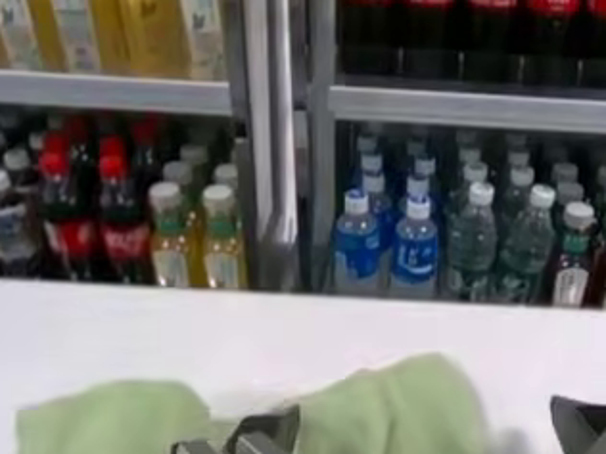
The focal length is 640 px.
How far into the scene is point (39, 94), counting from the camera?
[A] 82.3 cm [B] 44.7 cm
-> [A] 82.3 cm
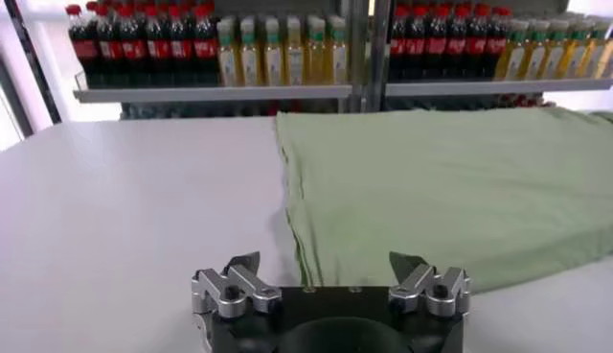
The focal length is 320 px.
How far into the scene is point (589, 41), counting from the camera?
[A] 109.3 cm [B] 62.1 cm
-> [A] 109.3 cm
